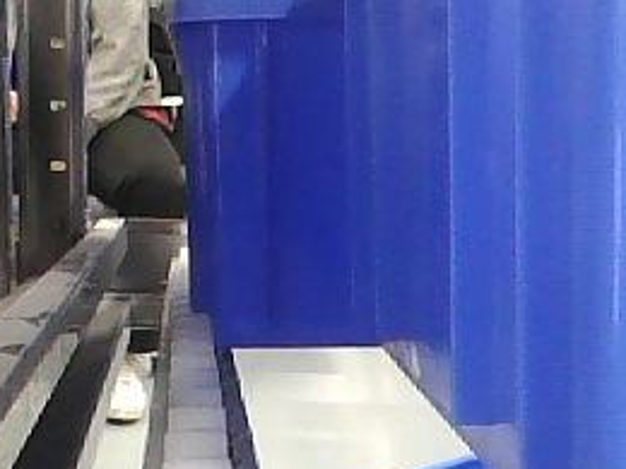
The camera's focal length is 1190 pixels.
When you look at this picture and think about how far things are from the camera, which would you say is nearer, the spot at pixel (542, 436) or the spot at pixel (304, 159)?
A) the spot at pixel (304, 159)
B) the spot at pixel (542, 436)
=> B)
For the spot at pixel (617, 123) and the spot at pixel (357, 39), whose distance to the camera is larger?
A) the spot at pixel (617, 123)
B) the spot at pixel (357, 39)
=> B)
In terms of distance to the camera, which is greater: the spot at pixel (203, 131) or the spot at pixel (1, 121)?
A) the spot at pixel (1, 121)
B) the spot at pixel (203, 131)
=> A)
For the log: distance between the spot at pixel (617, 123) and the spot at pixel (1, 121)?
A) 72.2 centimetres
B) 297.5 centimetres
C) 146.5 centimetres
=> A)
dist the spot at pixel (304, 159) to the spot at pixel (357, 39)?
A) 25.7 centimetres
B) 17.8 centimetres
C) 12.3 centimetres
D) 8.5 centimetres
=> D)
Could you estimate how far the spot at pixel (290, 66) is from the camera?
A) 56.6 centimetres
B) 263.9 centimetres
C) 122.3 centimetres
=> A)
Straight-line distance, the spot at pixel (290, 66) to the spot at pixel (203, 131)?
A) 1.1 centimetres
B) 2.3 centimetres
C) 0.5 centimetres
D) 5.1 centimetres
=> D)
